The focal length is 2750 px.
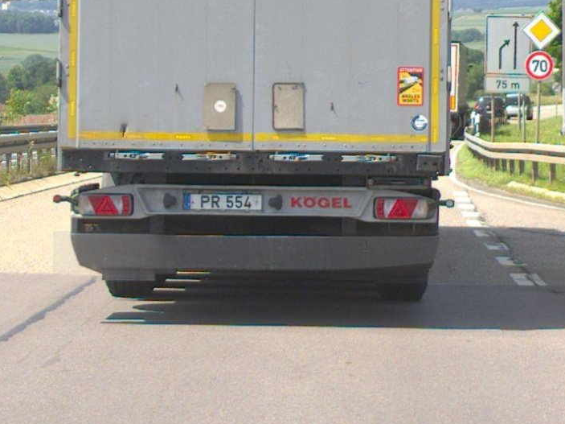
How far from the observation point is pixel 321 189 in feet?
68.0

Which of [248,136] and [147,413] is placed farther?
[248,136]

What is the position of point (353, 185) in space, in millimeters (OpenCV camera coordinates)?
(534, -202, 20843)

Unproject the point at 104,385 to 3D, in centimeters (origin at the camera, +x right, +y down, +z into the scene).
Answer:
(-93, 90, 1442)

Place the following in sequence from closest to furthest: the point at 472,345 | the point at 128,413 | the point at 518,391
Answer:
the point at 128,413, the point at 518,391, the point at 472,345

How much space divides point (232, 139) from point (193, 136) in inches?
9.9

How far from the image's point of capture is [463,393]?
1417 cm

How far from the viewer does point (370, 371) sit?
15292 mm

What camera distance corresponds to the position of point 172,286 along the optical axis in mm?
19817

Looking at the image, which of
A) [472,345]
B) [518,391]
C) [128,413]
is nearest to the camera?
[128,413]

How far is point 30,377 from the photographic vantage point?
14650 mm

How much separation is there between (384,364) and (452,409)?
6.94 ft

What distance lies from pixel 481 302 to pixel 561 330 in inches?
94.7

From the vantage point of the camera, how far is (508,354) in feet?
53.9

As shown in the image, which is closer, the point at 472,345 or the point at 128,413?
the point at 128,413

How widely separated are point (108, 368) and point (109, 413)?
7.42ft

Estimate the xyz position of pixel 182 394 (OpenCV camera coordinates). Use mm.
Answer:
(-509, 918, 14016)

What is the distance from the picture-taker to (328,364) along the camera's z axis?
51.2 feet

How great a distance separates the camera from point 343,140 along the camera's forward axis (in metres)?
17.3

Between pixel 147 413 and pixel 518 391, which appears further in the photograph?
pixel 518 391

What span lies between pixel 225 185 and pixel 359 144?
3.68 metres

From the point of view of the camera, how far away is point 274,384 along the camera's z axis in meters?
14.5

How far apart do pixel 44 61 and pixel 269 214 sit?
1.72 m
